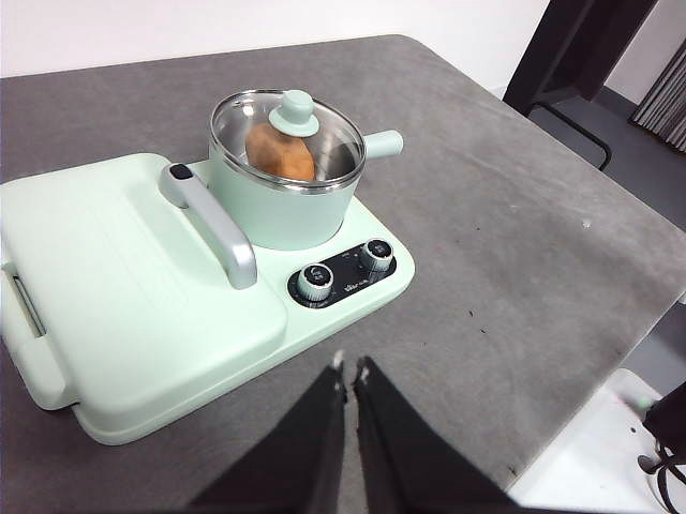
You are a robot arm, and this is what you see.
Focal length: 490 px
As seen in the photo, which lies farther from the camera: the orange-brown potato at x=280, y=152 or point x=626, y=277?
Answer: point x=626, y=277
Farther one, point x=253, y=38 or point x=465, y=239?
Answer: point x=253, y=38
I want the one farther from the camera, point x=262, y=221 or point x=408, y=101.
Answer: point x=408, y=101
From where the camera is, is point x=257, y=206 the more distant one compared to point x=16, y=100? Answer yes or no.
Answer: no
How much is the distance from point x=626, y=277 to the orange-brown potato at x=280, y=152?
Answer: 0.548 m
Any idea how far point x=408, y=101 is from point x=253, y=38?
Answer: 0.306 m
Roughly how far is point x=16, y=100 from point x=465, y=239 in the actual scene?
Answer: 0.624 m
